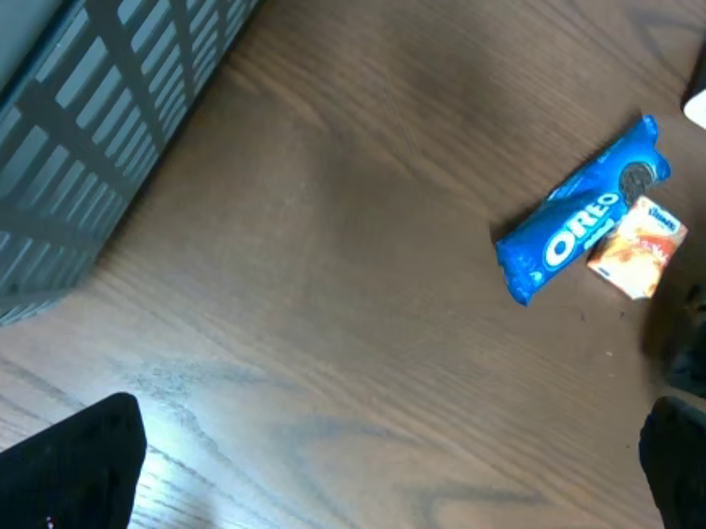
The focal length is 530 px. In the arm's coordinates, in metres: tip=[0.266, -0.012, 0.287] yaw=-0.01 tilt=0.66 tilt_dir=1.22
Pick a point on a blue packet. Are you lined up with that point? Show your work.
Blue packet: at (582, 212)
Spot straight below the gripper: (284, 347)
Offset right in the picture ≈ 0.222 m
Offset up in the picture ≈ 0.104 m
Picture right, in the arm's axes = (cos(yaw), sin(yaw)) = (cos(-0.01), sin(-0.01)) = (1.000, -0.010)
Picture up, in the arm's axes = (-sin(yaw), cos(yaw)) = (0.010, 1.000)
Move = offset right × picture right + offset up × picture up = 0.222 × (1.000, -0.010) + 0.104 × (0.010, 1.000) = (0.223, 0.102) m
New position = tip + move = (0.266, -0.012) + (0.223, 0.102) = (0.489, 0.090) m
Distance to move = √(0.223² + 0.102²) = 0.245 m
Lined up (within 0.02 m)? 0.245 ≥ 0.02, so no
